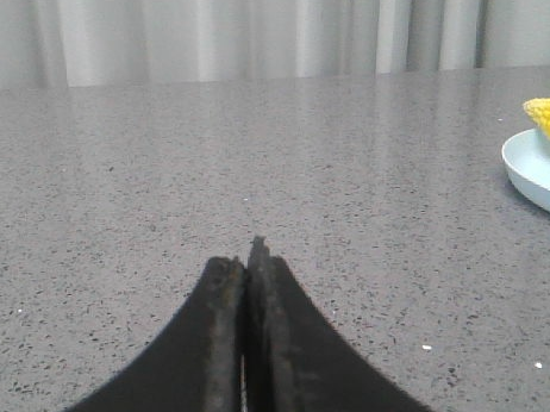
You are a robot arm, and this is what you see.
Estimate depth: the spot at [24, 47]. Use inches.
28.7 inches
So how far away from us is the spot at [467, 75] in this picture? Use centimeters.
74.3 centimeters
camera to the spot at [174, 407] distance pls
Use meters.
0.068 meters
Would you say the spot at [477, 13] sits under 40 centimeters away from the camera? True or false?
False
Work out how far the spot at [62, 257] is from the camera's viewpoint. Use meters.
0.337 meters
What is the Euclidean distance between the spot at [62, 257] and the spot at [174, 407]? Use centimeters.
29.2 centimeters
